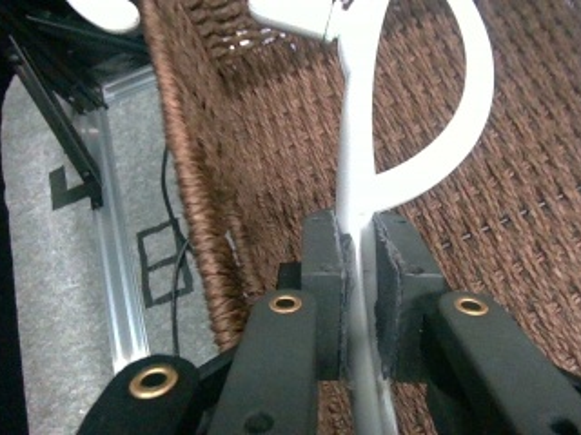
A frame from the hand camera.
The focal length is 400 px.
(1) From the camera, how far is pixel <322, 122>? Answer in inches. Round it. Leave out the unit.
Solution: 10
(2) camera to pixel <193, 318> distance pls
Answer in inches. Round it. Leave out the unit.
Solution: 36
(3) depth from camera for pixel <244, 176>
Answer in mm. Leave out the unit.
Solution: 233
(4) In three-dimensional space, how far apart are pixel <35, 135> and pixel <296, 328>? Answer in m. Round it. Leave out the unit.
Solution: 1.38
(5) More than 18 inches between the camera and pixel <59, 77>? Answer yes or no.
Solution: Yes
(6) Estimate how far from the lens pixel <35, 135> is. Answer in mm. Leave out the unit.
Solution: 1199
